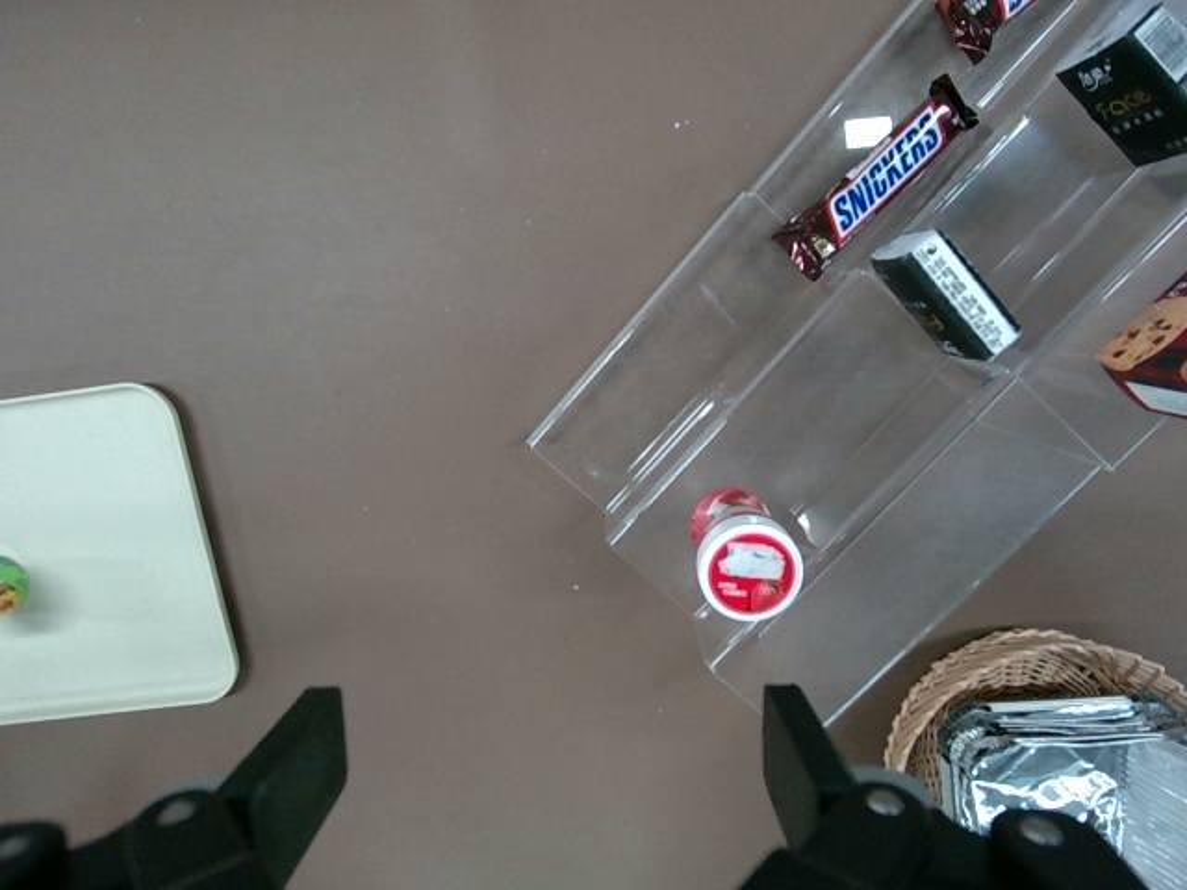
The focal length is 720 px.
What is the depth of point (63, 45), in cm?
50.5
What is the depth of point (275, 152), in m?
0.512
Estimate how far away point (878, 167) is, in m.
0.446
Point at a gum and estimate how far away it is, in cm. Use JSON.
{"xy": [10, 586], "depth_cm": 57.0}
